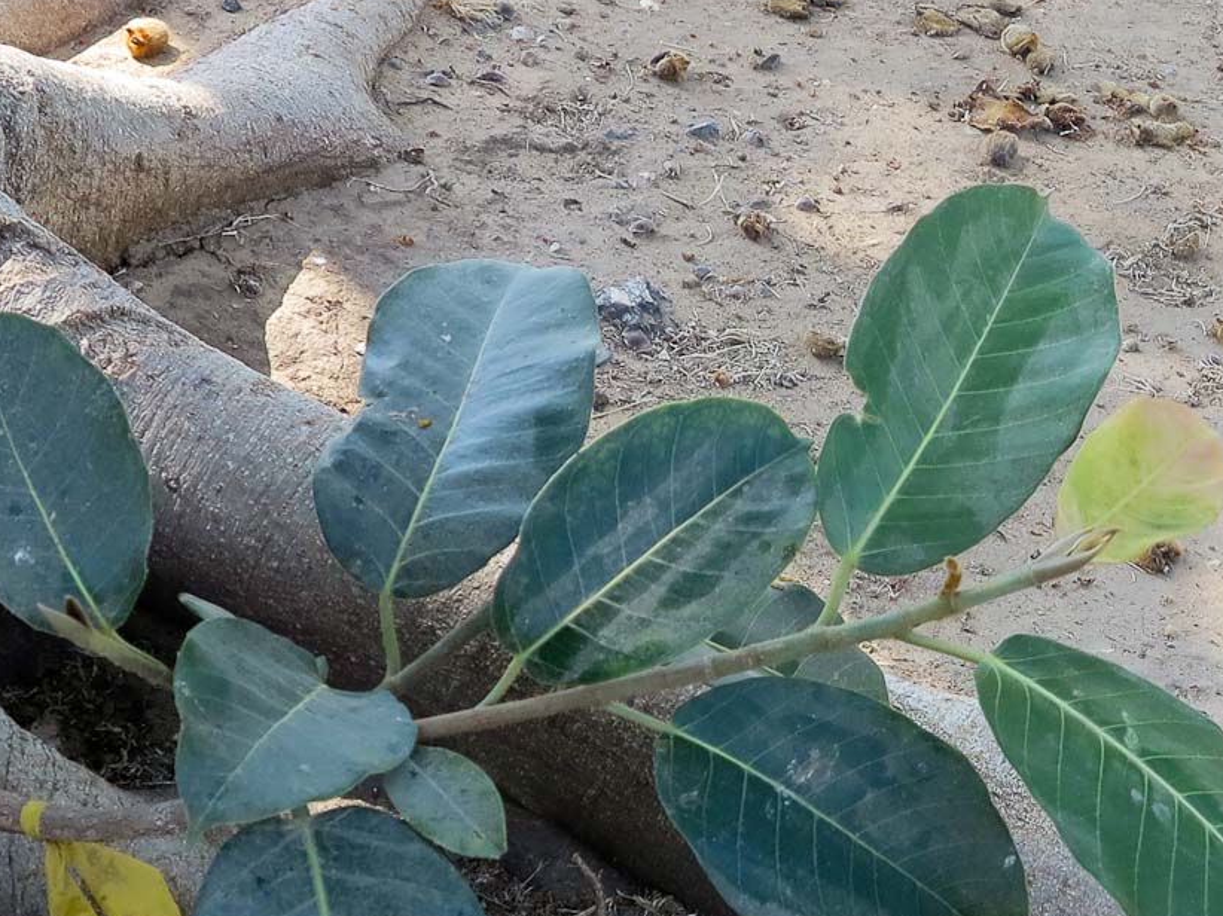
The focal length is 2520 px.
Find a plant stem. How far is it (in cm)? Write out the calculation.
Location: (761, 650)
Edge pixels: (421, 736), (1112, 536)
Size in pixels = sqrt((1112 - 421)**2 + (736 - 536)**2) = 719 px
True size ~ 21.4 cm
Depth = focal length * true size / size in pixels = 2520 * 21.4 / 719 = 75.0 cm
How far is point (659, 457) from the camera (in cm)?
77.2
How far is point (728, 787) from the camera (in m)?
0.80
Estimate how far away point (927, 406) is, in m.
0.78
